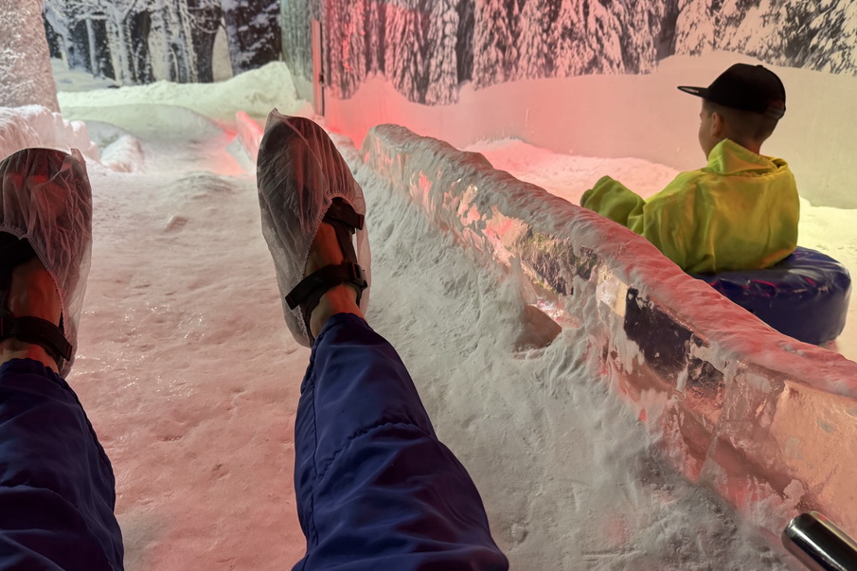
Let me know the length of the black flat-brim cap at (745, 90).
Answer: 0.29 metres or so.
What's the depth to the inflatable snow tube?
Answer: 2.13 metres from the camera.
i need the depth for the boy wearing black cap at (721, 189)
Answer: I'd say 2.21 metres.
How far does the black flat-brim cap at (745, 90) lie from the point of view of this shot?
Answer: Somewhere near 2.19 metres.
